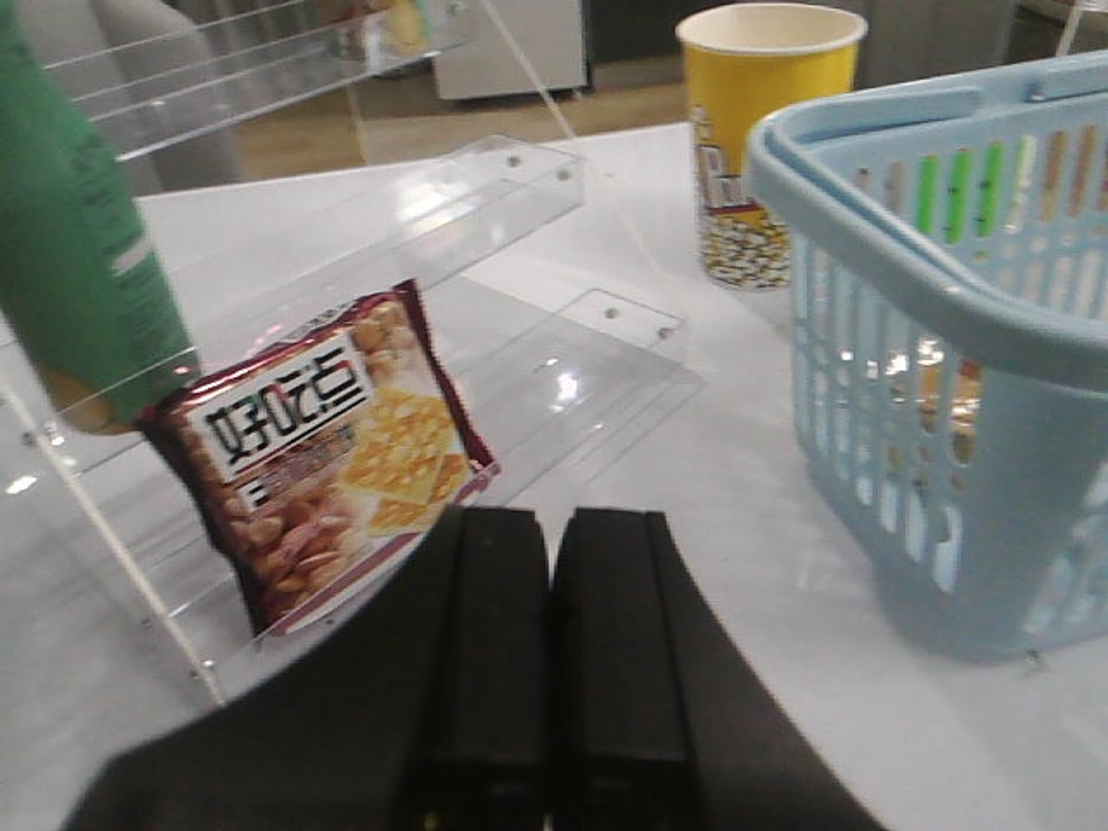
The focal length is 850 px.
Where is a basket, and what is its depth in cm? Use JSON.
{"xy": [940, 199], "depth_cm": 44.1}
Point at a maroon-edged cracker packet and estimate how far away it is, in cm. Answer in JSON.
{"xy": [321, 450], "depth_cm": 38.6}
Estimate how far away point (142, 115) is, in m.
0.409
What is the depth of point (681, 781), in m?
0.071
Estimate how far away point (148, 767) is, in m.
0.063
